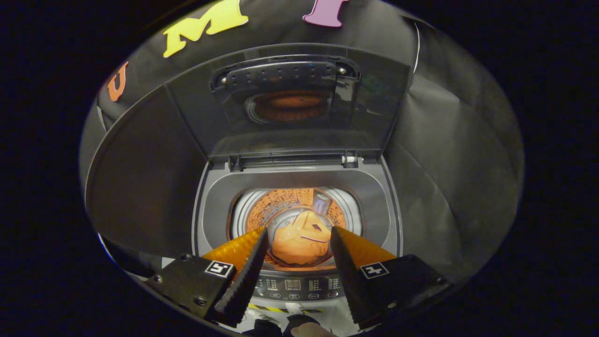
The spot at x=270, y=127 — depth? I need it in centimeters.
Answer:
about 22.6 centimeters
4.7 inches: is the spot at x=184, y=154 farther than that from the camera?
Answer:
yes
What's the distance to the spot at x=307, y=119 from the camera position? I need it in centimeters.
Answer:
about 21.4 centimeters
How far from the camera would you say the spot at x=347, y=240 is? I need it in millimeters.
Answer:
about 114 millimeters
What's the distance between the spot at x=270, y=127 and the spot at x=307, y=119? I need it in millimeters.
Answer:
about 60 millimeters
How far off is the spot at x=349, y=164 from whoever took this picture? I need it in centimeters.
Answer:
about 28.5 centimeters
